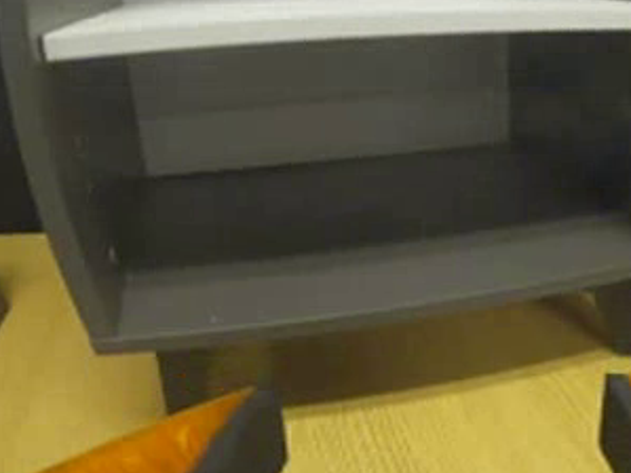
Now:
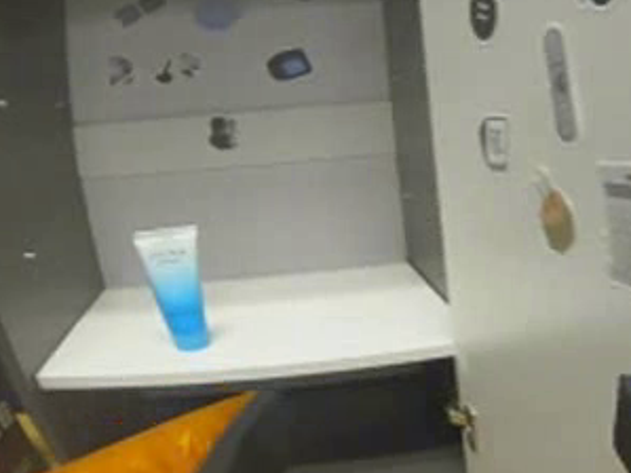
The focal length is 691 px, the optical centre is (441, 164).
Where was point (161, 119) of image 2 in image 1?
out of view
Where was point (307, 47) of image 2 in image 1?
out of view
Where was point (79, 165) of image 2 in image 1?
out of view
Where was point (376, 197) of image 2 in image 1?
out of view
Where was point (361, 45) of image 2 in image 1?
out of view
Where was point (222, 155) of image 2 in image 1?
out of view
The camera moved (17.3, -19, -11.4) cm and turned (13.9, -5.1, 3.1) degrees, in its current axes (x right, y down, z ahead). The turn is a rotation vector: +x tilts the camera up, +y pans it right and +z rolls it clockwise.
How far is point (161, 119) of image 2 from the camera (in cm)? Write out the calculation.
In image 1: out of view, so can't triangulate
Depth by eye ≈ 76.5 cm
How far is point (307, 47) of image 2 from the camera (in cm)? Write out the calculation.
In image 1: out of view, so can't triangulate
Depth by eye ≈ 79.7 cm
